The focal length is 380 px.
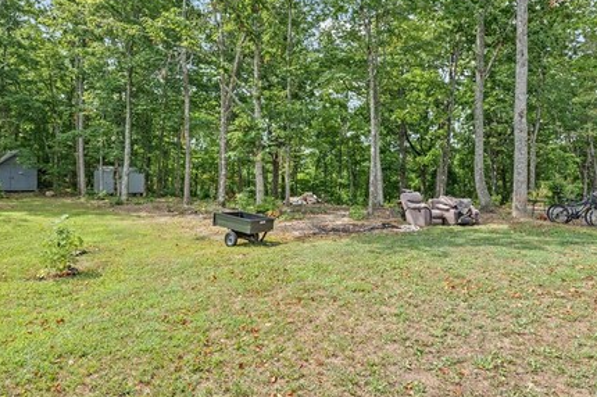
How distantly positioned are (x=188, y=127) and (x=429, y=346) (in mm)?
16176

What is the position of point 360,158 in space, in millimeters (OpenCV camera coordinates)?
(4665, -2963, 27724)

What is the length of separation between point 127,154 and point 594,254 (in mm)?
18820

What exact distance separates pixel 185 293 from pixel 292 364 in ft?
8.26

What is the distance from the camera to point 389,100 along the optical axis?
62.8 ft

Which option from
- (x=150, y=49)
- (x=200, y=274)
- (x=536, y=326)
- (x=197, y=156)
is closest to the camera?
(x=536, y=326)

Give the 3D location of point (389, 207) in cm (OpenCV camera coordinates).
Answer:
(406, 38, 1645)

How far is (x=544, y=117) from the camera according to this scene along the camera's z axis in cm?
1975

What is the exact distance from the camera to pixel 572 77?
17.9 meters

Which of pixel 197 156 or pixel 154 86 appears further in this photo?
pixel 197 156

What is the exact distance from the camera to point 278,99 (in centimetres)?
1442

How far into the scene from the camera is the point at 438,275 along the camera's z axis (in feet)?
18.9

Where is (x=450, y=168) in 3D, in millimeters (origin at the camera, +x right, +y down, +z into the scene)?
(10911, -2147, 26167)

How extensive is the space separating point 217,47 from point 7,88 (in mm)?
16213

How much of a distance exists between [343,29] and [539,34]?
287 inches

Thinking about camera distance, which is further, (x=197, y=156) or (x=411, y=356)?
(x=197, y=156)

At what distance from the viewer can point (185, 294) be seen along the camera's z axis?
5.44 m

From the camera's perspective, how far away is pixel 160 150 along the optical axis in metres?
26.4

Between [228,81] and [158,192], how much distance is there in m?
13.3

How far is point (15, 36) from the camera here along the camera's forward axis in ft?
68.0

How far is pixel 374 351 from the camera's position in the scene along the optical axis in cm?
361

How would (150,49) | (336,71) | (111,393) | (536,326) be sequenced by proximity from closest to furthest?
1. (111,393)
2. (536,326)
3. (336,71)
4. (150,49)
